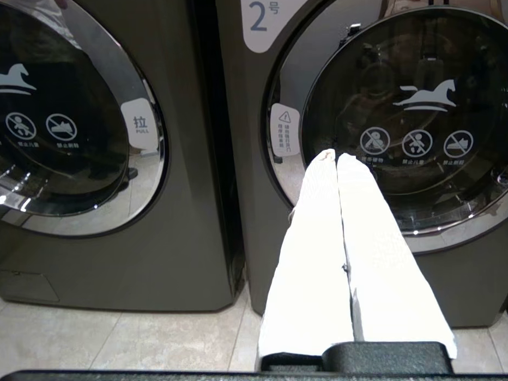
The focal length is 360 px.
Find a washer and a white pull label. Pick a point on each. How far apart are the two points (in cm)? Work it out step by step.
Washer: at (98, 223), depth ≈ 77.2 cm
White pull label: at (284, 117), depth ≈ 60.8 cm
Difference in the image plane ≈ 45.6 cm
Depth difference = 77.2 − 60.8 = 16.4 cm
Distance = √(difference in the image plane² + depth difference²) = √(45.6² + 16.4²) = 48.5 cm
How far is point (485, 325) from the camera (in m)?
0.928
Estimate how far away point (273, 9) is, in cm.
51.7
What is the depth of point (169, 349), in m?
0.894
